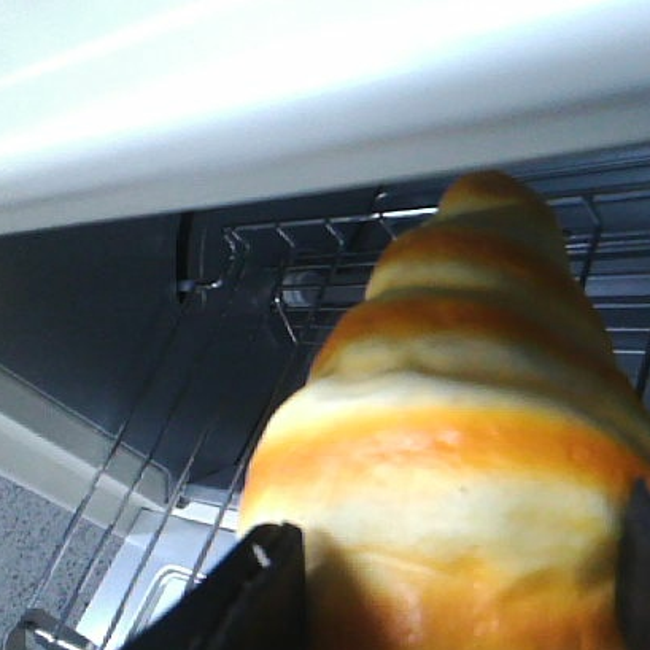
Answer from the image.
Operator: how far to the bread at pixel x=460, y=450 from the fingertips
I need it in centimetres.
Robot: roughly 2.4 cm
